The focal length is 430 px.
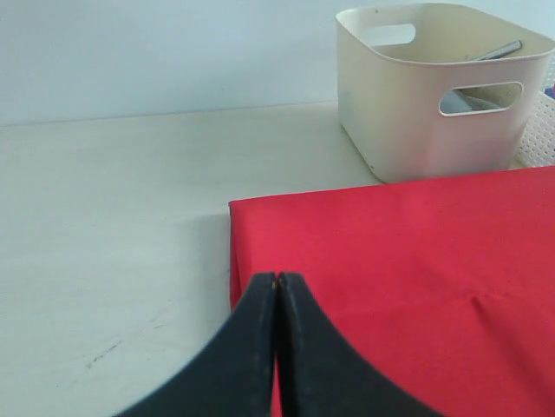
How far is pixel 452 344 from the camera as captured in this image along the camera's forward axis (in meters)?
0.30

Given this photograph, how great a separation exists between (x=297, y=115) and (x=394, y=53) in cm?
16.2

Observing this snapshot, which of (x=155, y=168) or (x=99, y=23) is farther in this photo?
(x=99, y=23)

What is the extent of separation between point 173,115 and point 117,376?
0.44 meters

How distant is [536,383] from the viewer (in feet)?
0.90

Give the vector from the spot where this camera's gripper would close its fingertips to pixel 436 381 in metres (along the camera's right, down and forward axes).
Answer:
(0.103, 0.093, 0.160)

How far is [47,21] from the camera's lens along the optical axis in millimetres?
573

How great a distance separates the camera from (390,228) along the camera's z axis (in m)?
0.39

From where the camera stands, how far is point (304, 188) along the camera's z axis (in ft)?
1.57

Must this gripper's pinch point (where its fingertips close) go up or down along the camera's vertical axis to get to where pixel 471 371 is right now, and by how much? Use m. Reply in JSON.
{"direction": "down", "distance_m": 0.088}

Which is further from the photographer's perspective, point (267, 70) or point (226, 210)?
point (267, 70)

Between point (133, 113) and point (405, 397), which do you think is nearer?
point (405, 397)

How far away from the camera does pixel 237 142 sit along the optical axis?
0.58 metres

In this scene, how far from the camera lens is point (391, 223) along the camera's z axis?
0.40 meters

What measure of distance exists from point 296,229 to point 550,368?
0.21 m

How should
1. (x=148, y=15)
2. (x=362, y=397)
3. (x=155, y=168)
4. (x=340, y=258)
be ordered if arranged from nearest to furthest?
(x=362, y=397), (x=340, y=258), (x=155, y=168), (x=148, y=15)

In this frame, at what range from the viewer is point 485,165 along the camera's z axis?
45.2 cm

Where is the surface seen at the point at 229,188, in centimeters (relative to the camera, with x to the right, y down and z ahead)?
(-5.3, -0.1, 48.7)

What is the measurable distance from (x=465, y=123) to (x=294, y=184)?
0.608 feet

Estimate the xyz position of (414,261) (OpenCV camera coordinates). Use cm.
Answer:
(11.7, 6.2, 36.4)

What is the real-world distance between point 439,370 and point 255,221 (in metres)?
0.20

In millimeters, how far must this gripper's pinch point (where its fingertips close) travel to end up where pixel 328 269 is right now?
245

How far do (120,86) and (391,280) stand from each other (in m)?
0.49

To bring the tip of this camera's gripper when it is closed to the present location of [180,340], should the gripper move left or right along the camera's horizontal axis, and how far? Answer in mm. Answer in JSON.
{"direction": "left", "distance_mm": 72}

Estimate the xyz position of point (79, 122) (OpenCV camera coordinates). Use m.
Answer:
(-0.299, -0.102, 0.654)

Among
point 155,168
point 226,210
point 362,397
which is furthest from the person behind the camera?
point 155,168

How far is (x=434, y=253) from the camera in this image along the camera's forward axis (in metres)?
0.37
